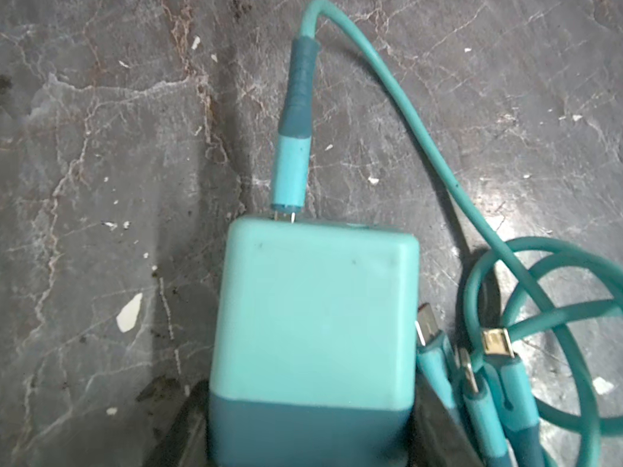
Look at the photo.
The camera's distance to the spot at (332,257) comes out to 0.08 m.
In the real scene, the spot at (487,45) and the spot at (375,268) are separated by 0.09 m, point to point.
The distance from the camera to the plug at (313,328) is 0.08 m.
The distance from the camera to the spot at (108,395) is 0.10 m.
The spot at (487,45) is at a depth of 0.13 m.
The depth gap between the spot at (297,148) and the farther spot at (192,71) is 0.03 m.
